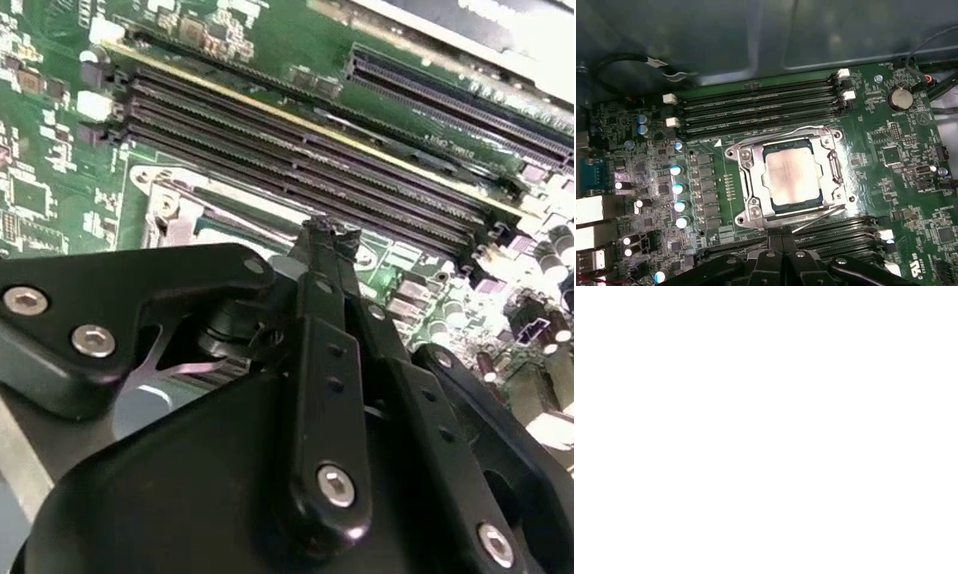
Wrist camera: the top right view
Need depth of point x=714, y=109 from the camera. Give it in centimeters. About 20.3 centimeters from the camera.
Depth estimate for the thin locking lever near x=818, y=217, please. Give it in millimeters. Roughly 193 millimeters from the viewpoint.
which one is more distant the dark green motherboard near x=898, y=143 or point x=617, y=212 It would be the dark green motherboard near x=898, y=143.
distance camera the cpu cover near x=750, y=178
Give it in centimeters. About 19.4 centimeters.
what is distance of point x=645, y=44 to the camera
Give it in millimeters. Around 149 millimeters.
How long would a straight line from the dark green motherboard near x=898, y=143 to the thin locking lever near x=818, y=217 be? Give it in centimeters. Just about 9.9 centimeters.
